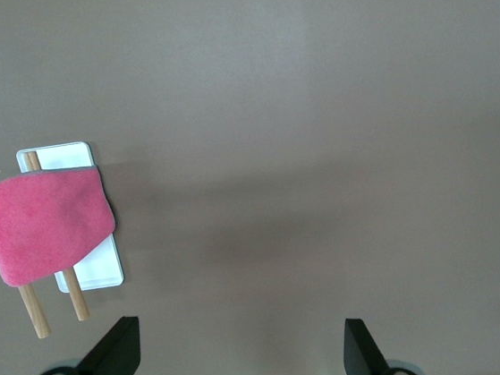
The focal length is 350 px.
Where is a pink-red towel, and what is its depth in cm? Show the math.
Position in the image: (43, 219)
Edges: (29, 174), (63, 268)
Apparent span = √((63 − 29)² + (268 − 174)²) = 100 px
Physical span ≈ 13.2 cm
Distance from the camera = focal length × physical span / apparent span = 350 × 13.2 / 100 = 46.2 cm
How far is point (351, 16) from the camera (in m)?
0.493
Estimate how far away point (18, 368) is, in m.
0.624
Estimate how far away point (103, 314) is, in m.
0.602
